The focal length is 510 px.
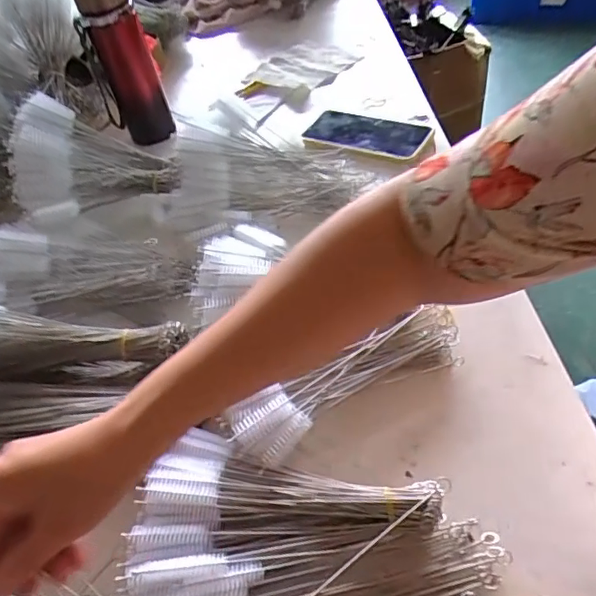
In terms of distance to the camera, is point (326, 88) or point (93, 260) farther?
point (326, 88)

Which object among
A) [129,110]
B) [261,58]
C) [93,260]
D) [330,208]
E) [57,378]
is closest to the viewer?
[57,378]

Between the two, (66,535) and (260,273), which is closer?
(66,535)

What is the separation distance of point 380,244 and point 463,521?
0.204 metres

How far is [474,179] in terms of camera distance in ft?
0.883

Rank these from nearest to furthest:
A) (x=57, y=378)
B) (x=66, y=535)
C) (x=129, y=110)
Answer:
(x=66, y=535), (x=57, y=378), (x=129, y=110)

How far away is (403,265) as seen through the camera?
0.308 m

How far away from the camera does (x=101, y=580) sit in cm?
34.4

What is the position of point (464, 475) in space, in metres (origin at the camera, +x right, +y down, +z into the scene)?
(0.121, 0.129, 0.376)

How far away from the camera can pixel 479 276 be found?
0.997ft

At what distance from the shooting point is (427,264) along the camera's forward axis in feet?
1.009

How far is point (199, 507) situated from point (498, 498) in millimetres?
210

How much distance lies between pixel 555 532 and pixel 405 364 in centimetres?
15.8

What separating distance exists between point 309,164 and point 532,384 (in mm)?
356

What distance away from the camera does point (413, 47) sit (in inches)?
51.87

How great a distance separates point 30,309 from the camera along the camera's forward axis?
0.481m

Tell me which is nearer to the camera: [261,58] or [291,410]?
[291,410]

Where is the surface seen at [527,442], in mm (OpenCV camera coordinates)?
(173, 110, 394)

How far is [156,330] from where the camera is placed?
1.442ft

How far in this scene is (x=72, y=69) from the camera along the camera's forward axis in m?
0.768

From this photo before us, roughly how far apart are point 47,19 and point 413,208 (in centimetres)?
65.7

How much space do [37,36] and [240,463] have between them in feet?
2.134

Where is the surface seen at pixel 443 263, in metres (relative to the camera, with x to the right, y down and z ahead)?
(0.085, -0.020, 0.305)
